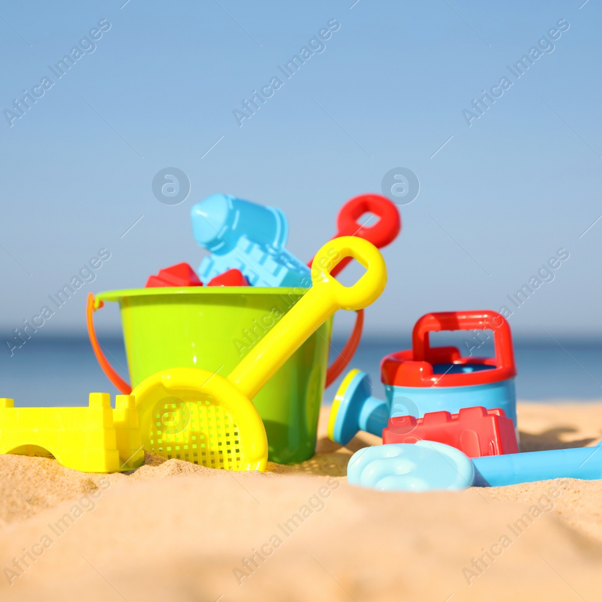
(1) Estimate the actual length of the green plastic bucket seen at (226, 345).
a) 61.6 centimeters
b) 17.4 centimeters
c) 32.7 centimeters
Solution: b
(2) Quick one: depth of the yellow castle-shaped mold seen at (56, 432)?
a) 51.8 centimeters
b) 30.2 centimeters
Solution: a
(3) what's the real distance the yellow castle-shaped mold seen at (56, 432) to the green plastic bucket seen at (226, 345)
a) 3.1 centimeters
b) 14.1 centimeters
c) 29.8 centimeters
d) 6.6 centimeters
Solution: b
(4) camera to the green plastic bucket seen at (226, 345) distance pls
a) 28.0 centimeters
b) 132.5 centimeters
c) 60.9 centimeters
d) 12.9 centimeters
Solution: c
